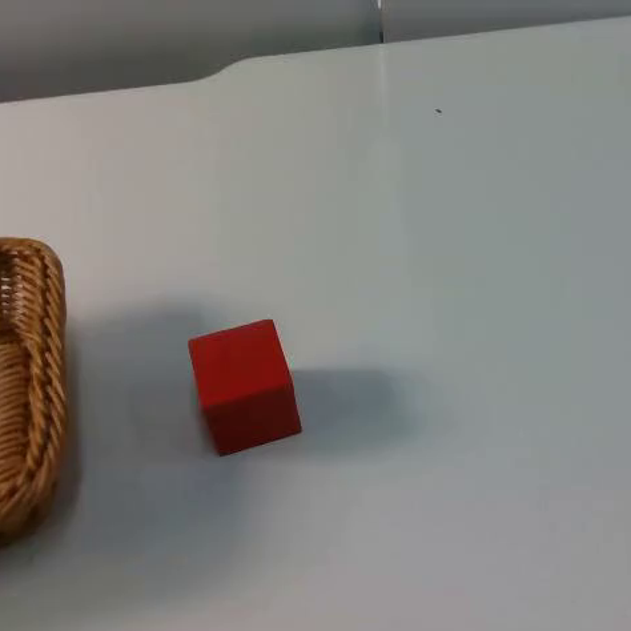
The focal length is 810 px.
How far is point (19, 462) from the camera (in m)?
0.444
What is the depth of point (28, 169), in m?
0.649
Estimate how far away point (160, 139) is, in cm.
67.2
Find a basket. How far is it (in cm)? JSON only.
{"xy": [20, 309], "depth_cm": 48.4}
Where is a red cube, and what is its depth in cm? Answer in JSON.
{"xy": [242, 376], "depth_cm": 43.6}
